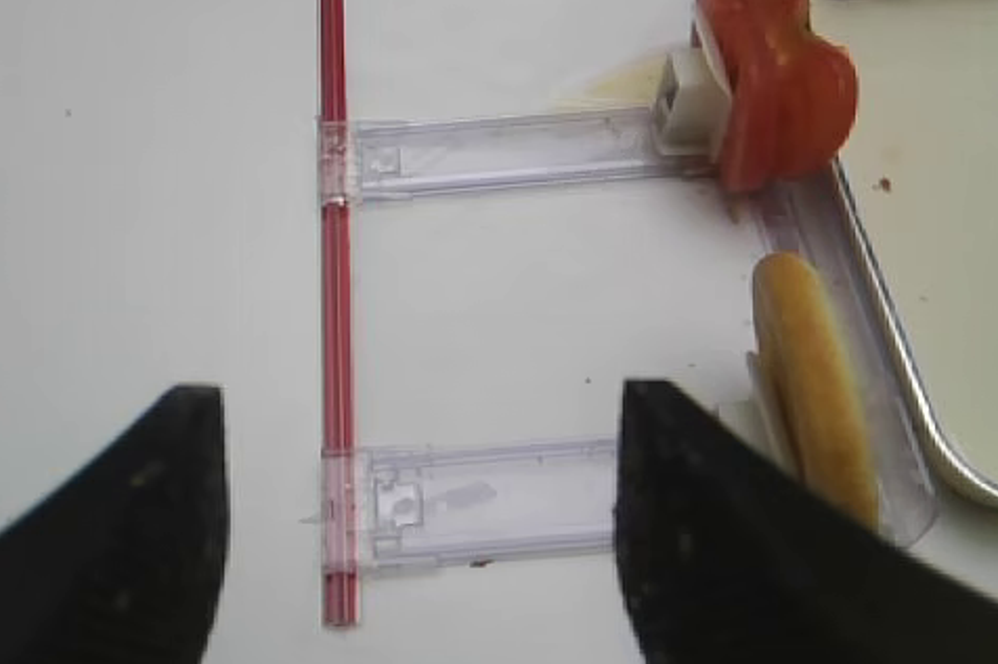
### For alignment with the tomato slice @ <797, 89>, is a rightward move of the end effector required? (yes/no)
Yes.

### How far forward, along the gripper's axis, is the tomato slice @ <797, 89> from the tips of the jaws in inches?
9.5

